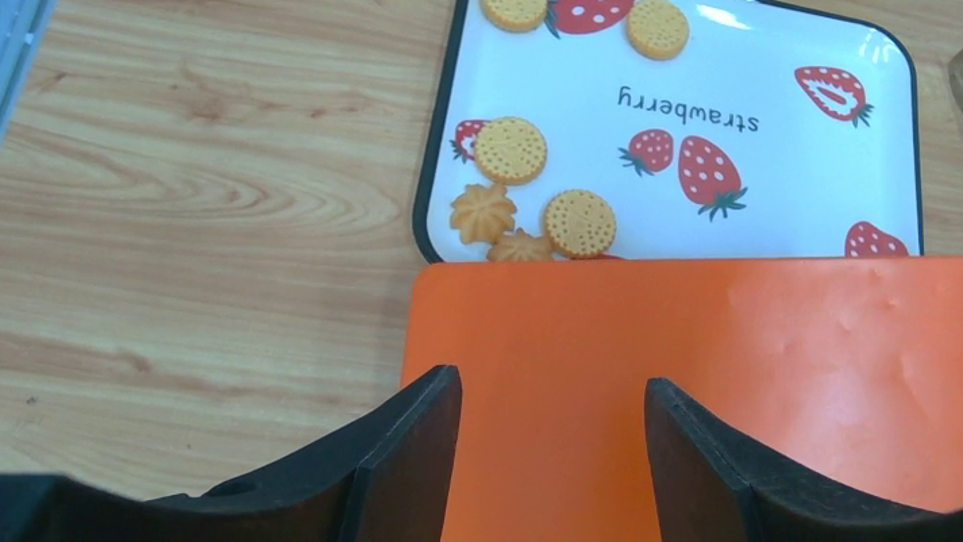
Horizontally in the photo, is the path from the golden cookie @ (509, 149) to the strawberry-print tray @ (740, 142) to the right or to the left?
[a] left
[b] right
b
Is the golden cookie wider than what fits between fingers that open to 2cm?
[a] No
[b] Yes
b
